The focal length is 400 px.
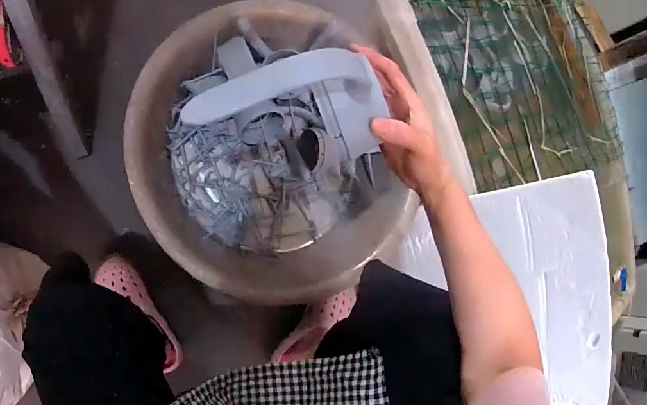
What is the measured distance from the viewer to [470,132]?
0.783 metres

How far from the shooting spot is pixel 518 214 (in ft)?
1.925

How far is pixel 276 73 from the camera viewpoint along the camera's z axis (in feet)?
0.847

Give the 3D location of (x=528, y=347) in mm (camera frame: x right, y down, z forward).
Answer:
(201, 134, 320)

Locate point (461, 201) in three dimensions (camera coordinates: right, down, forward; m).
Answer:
(0.135, 0.000, 0.367)

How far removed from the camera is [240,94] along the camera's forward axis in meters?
0.259

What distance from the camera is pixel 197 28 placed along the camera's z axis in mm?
659

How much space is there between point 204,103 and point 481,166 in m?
0.673

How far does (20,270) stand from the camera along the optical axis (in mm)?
563

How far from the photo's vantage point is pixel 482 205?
2.080ft

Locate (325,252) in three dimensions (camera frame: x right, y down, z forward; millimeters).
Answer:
(6, 101, 803)

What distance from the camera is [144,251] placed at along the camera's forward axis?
29.10 inches

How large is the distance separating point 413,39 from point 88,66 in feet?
2.170

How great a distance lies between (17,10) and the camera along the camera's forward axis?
0.360m
